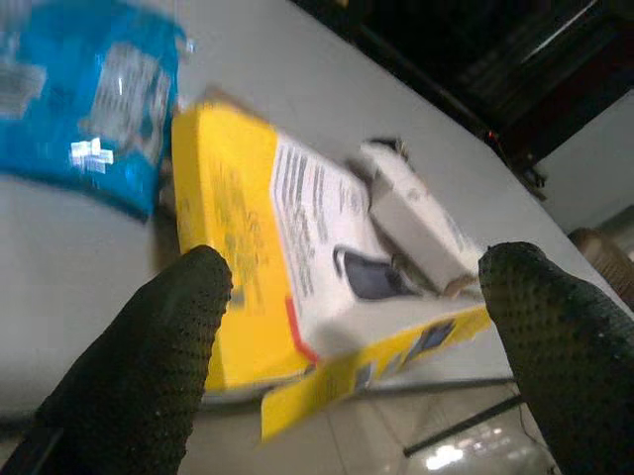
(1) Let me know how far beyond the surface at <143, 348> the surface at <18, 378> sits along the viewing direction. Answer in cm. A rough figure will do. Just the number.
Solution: 5
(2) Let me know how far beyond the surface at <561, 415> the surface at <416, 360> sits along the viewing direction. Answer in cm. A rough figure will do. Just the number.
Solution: 14
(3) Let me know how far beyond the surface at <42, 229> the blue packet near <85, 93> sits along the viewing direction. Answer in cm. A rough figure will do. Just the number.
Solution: 2
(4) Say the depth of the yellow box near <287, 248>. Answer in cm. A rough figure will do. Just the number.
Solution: 16
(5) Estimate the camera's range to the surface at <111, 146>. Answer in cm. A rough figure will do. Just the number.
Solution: 16
